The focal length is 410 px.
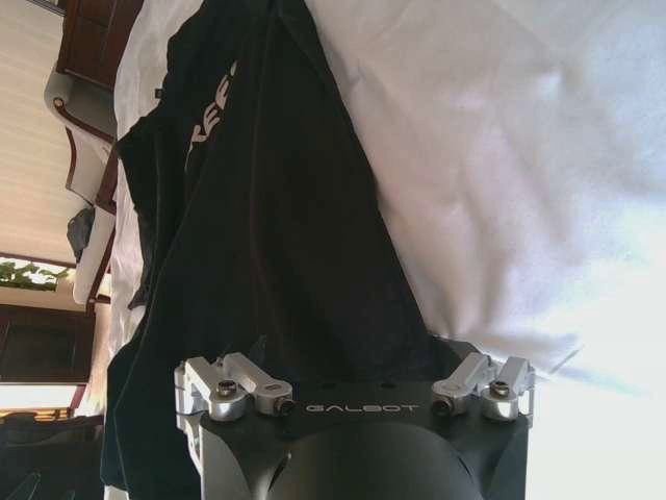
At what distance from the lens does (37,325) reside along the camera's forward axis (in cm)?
434.7

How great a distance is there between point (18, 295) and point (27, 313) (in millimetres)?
241

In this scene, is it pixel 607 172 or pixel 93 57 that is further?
pixel 93 57

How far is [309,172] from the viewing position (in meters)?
0.305

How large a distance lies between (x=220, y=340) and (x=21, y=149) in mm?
3897

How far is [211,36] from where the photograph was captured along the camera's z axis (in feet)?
1.793

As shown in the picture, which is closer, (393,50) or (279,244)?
(393,50)

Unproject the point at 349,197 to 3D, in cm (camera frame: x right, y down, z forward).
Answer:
(1.4, -3.7, 27.4)

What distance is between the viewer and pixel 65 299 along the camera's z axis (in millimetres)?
4654

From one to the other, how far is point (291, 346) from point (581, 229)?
178mm

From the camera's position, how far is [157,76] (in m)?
0.836

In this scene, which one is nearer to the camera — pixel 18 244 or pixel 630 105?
pixel 630 105

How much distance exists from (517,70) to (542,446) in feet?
0.579

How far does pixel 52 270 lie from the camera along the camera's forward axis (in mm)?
4176

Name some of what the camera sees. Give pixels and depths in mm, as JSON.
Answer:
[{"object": "black cloth", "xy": [282, 208], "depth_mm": 315}]

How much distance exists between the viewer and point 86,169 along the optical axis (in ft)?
11.374

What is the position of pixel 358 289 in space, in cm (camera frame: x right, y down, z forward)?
(1.9, 2.3, 25.4)

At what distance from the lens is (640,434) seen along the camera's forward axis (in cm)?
15.4
